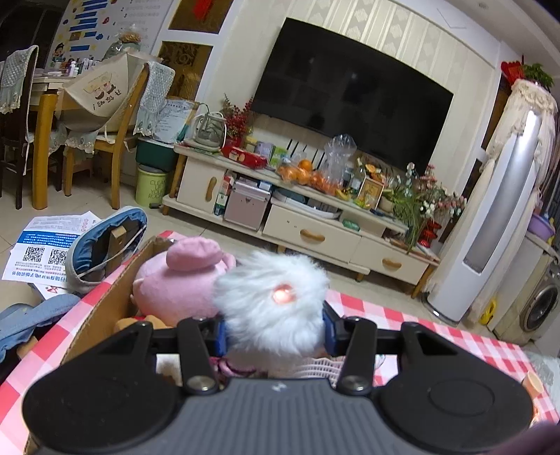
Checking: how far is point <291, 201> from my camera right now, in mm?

1307

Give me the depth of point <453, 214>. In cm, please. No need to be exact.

140

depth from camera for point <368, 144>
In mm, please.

1356

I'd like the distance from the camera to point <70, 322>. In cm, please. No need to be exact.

22

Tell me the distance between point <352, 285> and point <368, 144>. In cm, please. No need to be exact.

81

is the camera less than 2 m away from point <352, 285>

Yep.

